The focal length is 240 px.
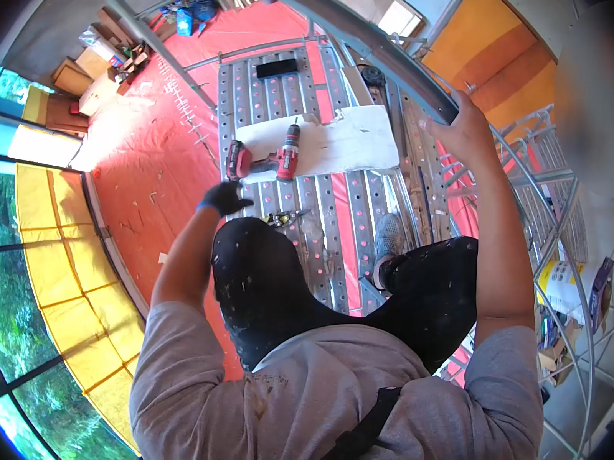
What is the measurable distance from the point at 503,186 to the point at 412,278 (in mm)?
271

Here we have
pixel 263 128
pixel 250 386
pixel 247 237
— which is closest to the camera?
pixel 250 386

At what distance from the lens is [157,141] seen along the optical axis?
9.004 ft

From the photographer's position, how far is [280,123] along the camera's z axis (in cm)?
73.9

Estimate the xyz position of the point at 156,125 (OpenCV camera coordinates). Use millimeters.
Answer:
(-2281, -1587, 2763)

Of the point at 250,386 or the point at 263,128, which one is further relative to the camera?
the point at 263,128

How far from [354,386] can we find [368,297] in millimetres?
589

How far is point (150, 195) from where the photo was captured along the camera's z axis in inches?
112.88

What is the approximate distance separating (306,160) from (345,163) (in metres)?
0.127

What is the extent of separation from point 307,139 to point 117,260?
363.4 cm

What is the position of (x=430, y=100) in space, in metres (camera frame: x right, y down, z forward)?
(0.188, -0.198, 0.283)

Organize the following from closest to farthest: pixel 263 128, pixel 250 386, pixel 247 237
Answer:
pixel 250 386
pixel 247 237
pixel 263 128

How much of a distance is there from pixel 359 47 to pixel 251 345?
0.500m

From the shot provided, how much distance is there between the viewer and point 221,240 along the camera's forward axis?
1.187ft

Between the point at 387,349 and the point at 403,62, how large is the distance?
422 mm

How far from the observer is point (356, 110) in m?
0.716

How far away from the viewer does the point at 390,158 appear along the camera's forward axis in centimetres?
71.5

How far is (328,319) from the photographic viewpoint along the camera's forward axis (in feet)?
1.399

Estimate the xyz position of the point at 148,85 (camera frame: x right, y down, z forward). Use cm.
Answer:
(-262.3, -238.9, 266.4)

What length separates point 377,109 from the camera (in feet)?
2.317

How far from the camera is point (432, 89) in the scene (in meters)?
0.269

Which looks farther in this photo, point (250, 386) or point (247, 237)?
point (247, 237)
